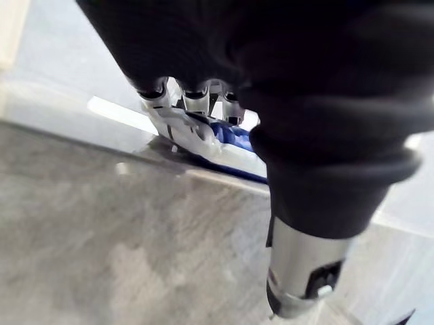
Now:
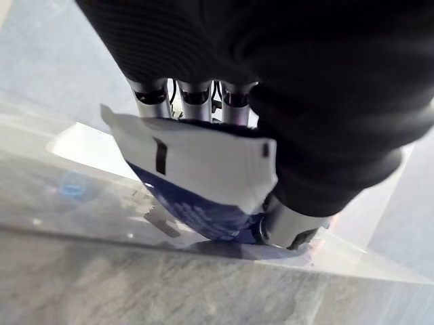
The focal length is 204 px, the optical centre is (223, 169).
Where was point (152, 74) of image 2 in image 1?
on the gripper
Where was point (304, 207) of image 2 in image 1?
on the gripper
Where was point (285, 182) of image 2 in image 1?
on the gripper
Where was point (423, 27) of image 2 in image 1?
on the gripper
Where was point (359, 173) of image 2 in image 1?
on the gripper
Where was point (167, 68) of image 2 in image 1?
on the gripper
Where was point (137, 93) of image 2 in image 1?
on the gripper
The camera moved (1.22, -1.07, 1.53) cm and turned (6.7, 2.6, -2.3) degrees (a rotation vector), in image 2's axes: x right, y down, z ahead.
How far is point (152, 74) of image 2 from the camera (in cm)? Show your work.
In image 1: it moves with the camera, so can't triangulate
Estimated depth ≈ 7.6 cm
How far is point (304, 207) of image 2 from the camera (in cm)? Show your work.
In image 1: it moves with the camera, so can't triangulate
Estimated depth ≈ 7.1 cm
